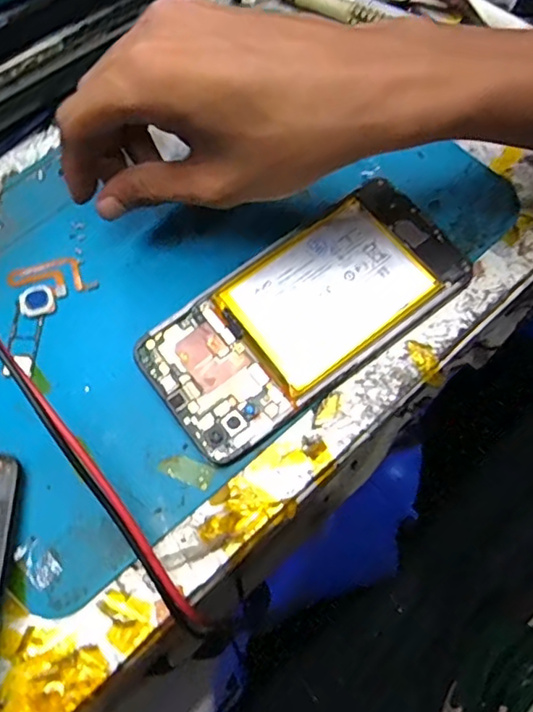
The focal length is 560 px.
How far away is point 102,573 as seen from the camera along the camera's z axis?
0.759 ft

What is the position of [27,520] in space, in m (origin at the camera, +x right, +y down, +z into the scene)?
(-0.103, 0.071, 0.240)

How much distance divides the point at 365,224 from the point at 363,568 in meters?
0.374

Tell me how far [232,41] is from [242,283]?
10.5 centimetres

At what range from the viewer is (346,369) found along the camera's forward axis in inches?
9.85

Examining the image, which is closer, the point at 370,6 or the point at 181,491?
the point at 181,491

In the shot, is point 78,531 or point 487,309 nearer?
point 78,531

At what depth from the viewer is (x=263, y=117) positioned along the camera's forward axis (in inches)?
7.75

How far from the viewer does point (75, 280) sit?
27.8 cm

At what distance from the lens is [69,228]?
0.949ft

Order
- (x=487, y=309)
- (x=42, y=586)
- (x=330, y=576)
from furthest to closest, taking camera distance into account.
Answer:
(x=330, y=576) → (x=487, y=309) → (x=42, y=586)

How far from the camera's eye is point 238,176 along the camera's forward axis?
217 millimetres

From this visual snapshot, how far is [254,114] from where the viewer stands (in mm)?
196

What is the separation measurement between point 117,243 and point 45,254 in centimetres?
3.8

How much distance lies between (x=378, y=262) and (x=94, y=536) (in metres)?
0.178

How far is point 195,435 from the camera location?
245 mm

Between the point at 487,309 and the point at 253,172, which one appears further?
the point at 487,309

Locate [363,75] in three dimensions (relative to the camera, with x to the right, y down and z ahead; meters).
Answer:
(0.034, -0.098, 0.195)

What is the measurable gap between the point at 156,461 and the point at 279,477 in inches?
2.19

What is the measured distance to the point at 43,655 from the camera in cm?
22.4

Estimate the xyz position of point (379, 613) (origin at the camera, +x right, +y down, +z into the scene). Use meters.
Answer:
(0.103, 0.234, 0.509)

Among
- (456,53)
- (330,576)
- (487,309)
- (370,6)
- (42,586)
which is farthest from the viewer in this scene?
(330,576)

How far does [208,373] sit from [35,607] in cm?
12.0
